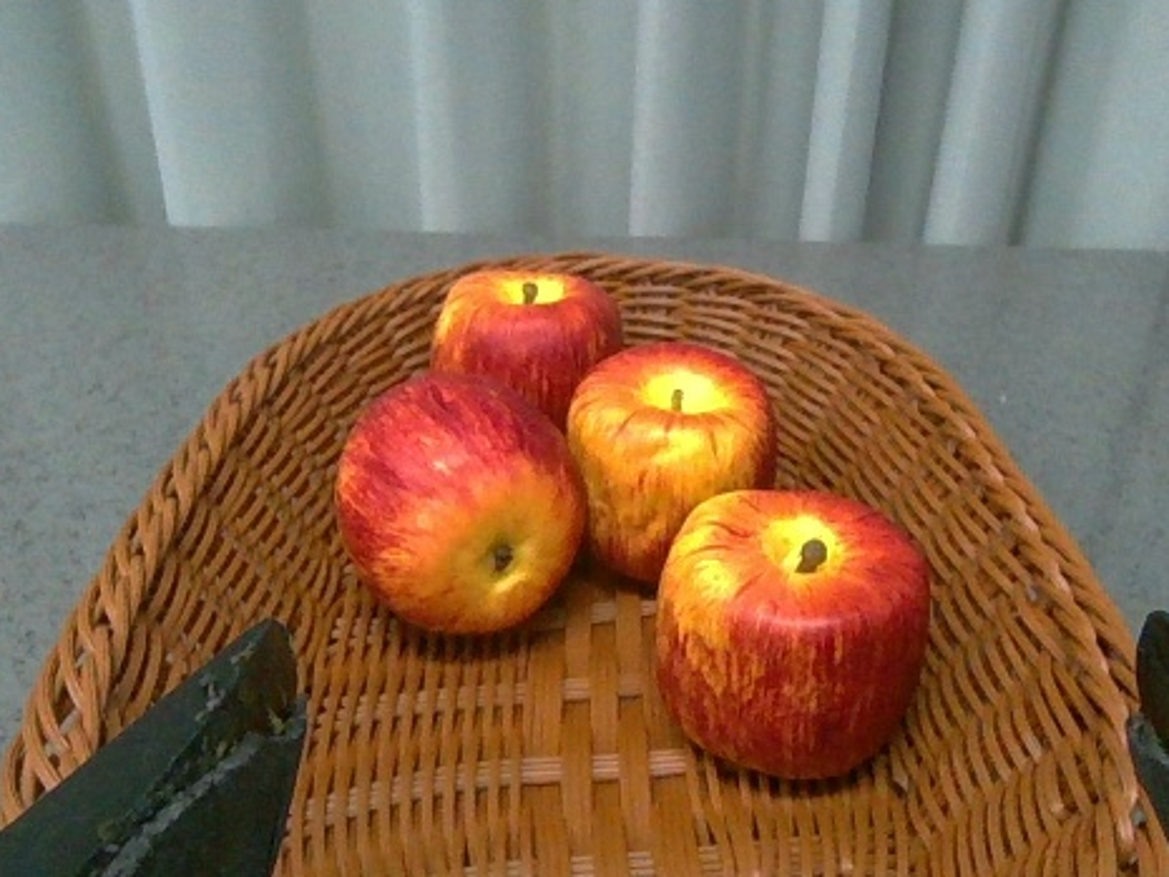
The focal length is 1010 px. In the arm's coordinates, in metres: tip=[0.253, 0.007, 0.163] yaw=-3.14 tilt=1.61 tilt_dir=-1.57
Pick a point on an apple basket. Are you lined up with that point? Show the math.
Apple basket: at (511, 838)
Going straight down, the gripper lands: below the image
Gap right in the image ≈ -0.029 m
Gap up in the image ≈ 0.090 m
Image right, in the arm's axes = (cos(yaw), sin(yaw)) = (cos(-3.14), sin(-3.14)) = (-1.000, -0.002)
Image up, in the arm's axes = (-sin(yaw), cos(yaw)) = (0.002, -1.000)
Move = gap right × image right + gap up × image up = -0.029 × (-1.000, -0.002) + 0.090 × (0.002, -1.000) = (0.029, -0.090) m
Target = tip + move = (0.253, 0.007) + (0.029, -0.090) = (0.282, -0.083) m
Distance to move = √(0.029² + (-0.090)²) = 0.095 m
Lined up (within 0.02 m)? 0.095 ≥ 0.02, so no
